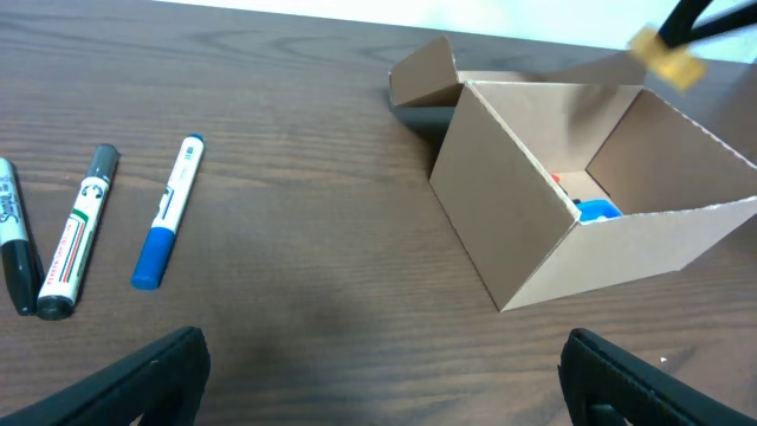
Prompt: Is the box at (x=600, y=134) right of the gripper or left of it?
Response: right

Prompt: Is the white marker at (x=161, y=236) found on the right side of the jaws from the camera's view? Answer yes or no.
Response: no

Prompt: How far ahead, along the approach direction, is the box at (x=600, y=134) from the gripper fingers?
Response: 29.8 cm

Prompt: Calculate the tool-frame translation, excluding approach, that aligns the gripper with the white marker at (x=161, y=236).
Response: 13.8 cm to the left, 4.7 cm down

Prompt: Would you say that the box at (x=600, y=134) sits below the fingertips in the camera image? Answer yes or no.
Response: no

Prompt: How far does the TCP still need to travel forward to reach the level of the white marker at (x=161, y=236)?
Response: 14.0 cm

